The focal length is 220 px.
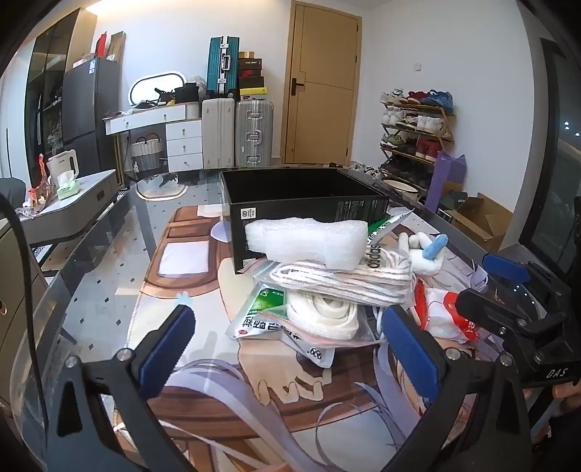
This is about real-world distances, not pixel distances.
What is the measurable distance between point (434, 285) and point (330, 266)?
164mm

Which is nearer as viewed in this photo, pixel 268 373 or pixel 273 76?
pixel 268 373

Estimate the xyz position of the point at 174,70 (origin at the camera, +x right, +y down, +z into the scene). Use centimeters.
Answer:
(-118.9, -175.6, 155.4)

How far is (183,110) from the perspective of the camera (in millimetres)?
1553

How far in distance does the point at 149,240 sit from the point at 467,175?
6.045ft

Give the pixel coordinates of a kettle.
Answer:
[65,167]

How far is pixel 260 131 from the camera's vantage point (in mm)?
1835

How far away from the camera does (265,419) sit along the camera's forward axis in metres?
0.100

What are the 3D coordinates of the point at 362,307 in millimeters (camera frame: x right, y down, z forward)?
(52, 47, 148)

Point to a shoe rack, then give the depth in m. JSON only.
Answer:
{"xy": [418, 127], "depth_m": 1.304}

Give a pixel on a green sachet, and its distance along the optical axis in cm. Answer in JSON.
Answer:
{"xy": [260, 312], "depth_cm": 13.9}

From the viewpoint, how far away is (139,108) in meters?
1.416

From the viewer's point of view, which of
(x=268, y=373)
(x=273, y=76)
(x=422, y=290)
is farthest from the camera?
(x=273, y=76)

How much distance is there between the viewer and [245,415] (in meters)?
0.101

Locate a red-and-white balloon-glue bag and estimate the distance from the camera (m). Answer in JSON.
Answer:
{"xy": [450, 316], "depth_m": 0.145}

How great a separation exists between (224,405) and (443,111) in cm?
178.8

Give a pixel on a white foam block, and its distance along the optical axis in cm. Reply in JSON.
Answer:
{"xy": [309, 240], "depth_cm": 14.6}

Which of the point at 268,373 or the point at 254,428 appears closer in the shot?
the point at 254,428

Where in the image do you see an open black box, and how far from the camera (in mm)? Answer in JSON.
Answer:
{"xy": [309, 203], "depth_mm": 201}

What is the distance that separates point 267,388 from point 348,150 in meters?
2.957

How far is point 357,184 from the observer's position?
0.290m

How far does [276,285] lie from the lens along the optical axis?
15.1cm

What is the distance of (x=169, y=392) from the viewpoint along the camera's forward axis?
104 millimetres
